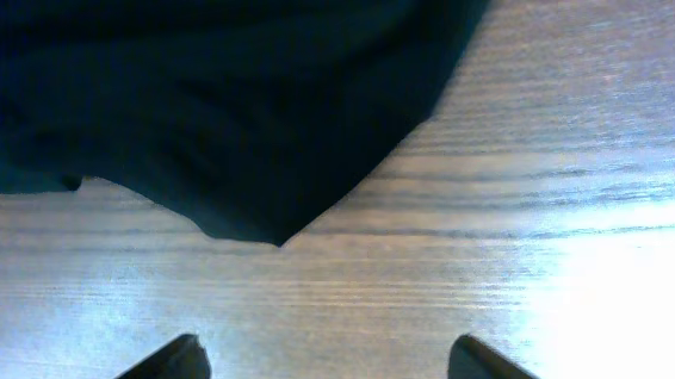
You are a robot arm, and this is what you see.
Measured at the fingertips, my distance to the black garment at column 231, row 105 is nine centimetres.
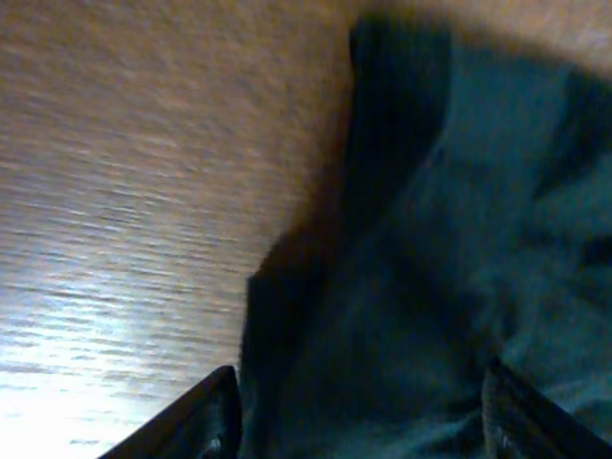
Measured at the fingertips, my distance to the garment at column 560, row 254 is six centimetres.
